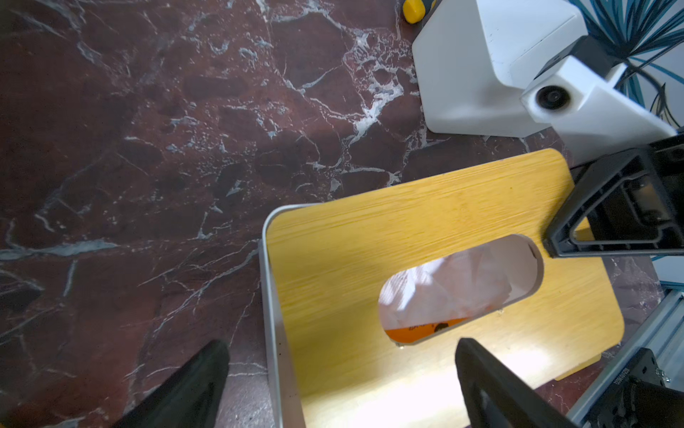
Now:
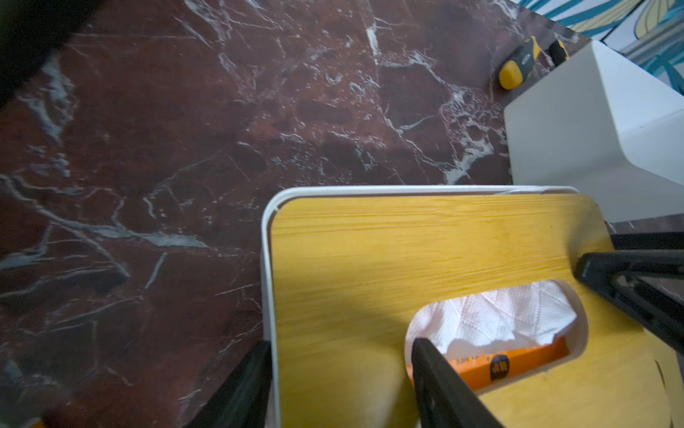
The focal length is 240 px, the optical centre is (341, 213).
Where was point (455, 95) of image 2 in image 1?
[359, 40]
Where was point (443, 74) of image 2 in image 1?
[343, 18]
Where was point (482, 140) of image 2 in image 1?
[391, 83]
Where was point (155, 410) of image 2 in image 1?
[105, 389]
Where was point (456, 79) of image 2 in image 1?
[357, 21]
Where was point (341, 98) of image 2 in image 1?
[231, 67]
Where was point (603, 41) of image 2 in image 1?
out of view
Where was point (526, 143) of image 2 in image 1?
[431, 78]
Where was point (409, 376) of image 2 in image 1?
moved
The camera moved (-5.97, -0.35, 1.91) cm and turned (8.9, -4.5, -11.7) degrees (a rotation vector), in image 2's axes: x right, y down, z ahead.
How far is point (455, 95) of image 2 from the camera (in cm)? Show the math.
Same point in image 1: (359, 40)
Lens distortion: small, but non-square pixels can throw off triangulation
Estimated depth ≈ 29.1 cm
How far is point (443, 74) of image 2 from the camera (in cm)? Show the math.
Same point in image 1: (343, 18)
Lens distortion: small, but non-square pixels can throw off triangulation
Estimated depth ≈ 29.3 cm
